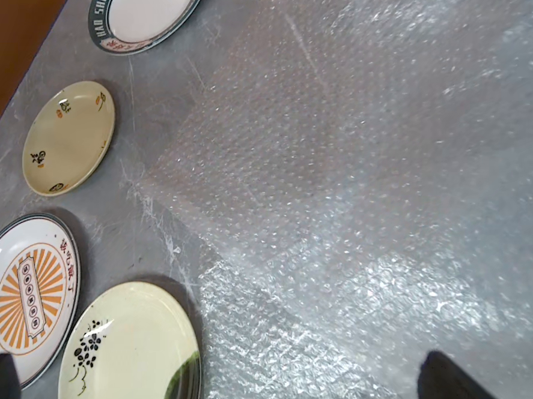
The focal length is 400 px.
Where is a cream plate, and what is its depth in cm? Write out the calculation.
Position in the image: (70, 137)
Edges: (38, 193), (100, 83)
Span in pixels = sqrt((100 - 38)**2 + (193 - 83)**2) = 126 px
True span ~ 15.4 cm
Distance from the camera = focal length * true span / span in pixels = 400 * 15.4 / 126 = 48.9 cm
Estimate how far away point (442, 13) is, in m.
0.36
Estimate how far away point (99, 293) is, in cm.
42.7
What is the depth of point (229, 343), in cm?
34.9
